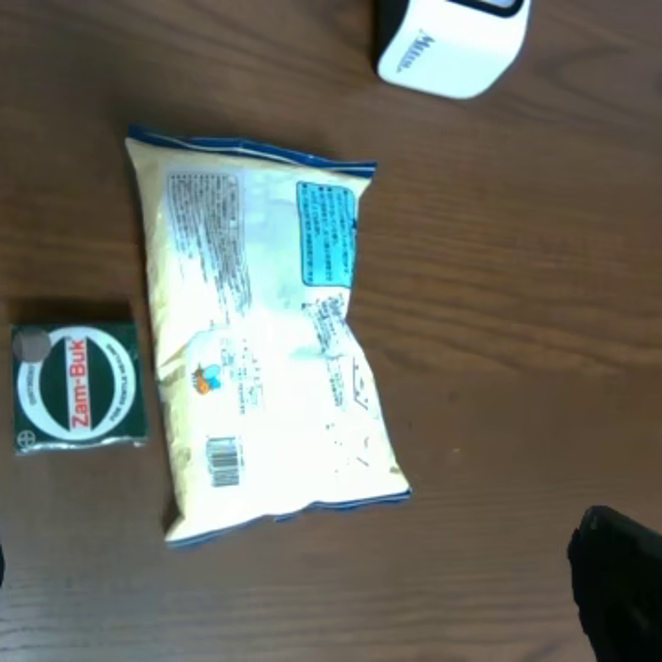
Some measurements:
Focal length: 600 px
Would lining up on the small green box located at (78, 359) mean heading right? (Y/N)

N.

Looking at this photo, what's the depth of the small green box located at (78, 359)?

The camera is separated from the small green box located at (78, 359) by 29.5 cm.

